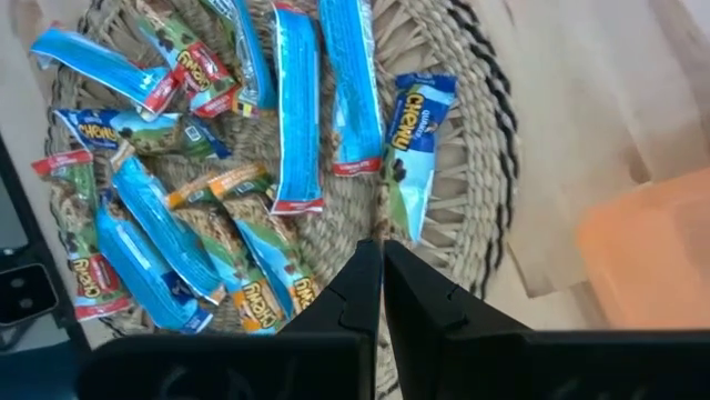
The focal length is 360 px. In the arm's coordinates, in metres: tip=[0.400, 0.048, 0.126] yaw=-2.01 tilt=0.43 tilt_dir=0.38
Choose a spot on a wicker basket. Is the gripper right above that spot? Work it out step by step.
Wicker basket: at (429, 37)
Spot straight below the gripper: (432, 213)
Error right in the image ≈ -0.003 m
Error up in the image ≈ 0.109 m
Image right, in the arm's axes = (cos(yaw), sin(yaw)) = (cos(-2.01), sin(-2.01)) = (-0.425, -0.905)
Image up, in the arm's axes = (-sin(yaw), cos(yaw)) = (0.905, -0.425)
Move = error right × image right + error up × image up = -0.003 × (-0.425, -0.905) + 0.109 × (0.905, -0.425) = (0.100, -0.044) m
New position = tip + move = (0.400, 0.048) + (0.100, -0.044) = (0.500, 0.004) m
Length of the move = √(0.100² + (-0.044)²) = 0.109 m
Lined up (within 0.02 m)? 0.109 ≥ 0.02, so no
